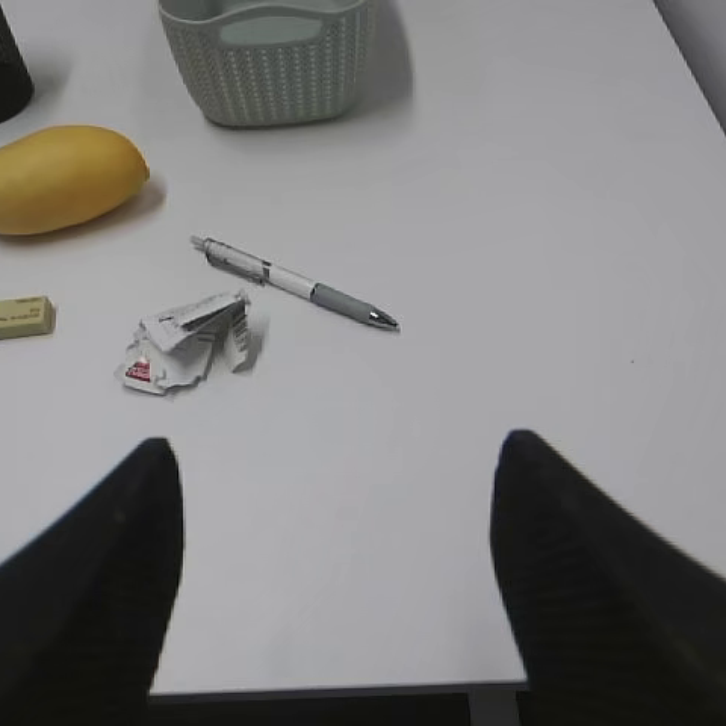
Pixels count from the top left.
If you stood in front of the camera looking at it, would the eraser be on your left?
no
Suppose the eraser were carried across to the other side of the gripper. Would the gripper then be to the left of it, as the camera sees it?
yes
